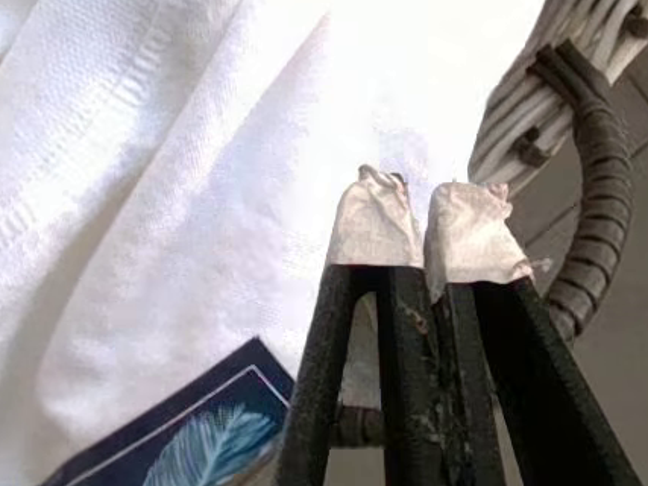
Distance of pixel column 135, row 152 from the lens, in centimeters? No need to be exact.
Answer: 16
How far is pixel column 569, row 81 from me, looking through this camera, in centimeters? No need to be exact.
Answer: 25
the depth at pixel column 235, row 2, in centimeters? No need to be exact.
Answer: 15
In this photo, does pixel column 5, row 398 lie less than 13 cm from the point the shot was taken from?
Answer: no
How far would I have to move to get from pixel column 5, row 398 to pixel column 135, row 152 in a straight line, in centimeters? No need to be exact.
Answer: 6
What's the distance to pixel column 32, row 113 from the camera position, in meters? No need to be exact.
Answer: 0.15
